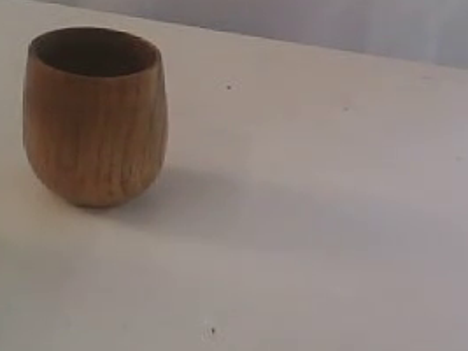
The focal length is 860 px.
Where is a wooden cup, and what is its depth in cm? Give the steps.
Location: (93, 99)
Endpoints: (95, 28), (95, 206)
Apparent size = 206 - 28 = 178 px
Actual size: about 9.5 cm
Distance = focal length * actual size / apparent size = 860 * 9.5 / 178 = 45.9 cm
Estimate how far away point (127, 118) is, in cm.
43.5
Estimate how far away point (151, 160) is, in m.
0.465
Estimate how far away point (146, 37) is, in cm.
71.0
